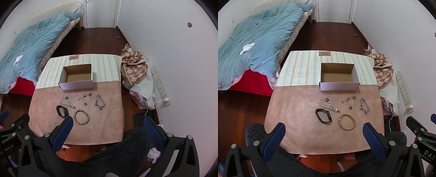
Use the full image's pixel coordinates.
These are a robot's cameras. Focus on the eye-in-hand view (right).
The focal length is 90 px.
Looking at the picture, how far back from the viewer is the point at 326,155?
633 mm

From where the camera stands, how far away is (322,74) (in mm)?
501

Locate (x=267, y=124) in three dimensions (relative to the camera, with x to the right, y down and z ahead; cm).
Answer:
(-27.5, 16.2, 34.8)

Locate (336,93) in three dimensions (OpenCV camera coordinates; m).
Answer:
(0.044, 0.025, 0.448)

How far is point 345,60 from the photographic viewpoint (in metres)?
0.574

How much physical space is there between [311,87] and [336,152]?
32.1 cm

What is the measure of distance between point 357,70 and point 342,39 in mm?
1382

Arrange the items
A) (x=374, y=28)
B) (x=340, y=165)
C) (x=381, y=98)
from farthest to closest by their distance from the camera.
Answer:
(x=374, y=28) > (x=381, y=98) > (x=340, y=165)

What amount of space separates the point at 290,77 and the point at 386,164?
0.523m

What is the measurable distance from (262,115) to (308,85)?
726mm

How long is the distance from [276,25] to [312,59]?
1.910 ft

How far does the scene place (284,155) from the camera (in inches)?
10.35

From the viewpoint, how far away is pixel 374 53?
907mm

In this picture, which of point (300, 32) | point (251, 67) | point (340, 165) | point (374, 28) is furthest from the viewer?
point (300, 32)

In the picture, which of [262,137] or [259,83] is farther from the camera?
[259,83]

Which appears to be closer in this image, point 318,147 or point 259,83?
point 318,147

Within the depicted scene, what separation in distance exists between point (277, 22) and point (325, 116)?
3.387ft

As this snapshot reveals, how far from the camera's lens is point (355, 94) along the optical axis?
0.450 meters

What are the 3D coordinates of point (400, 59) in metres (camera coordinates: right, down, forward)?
(0.764, -0.322, 0.722)

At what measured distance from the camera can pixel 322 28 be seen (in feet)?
5.926

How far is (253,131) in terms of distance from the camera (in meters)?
0.279

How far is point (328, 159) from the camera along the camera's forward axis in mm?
615

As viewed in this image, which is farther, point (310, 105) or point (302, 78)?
point (302, 78)
